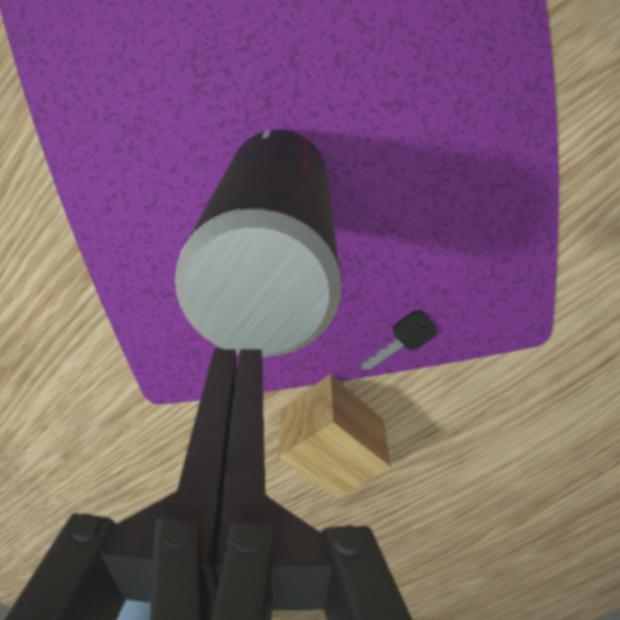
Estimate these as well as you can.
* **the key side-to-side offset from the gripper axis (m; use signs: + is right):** 0.09
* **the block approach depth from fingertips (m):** 0.12
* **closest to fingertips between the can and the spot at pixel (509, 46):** can
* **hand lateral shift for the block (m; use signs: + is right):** 0.04
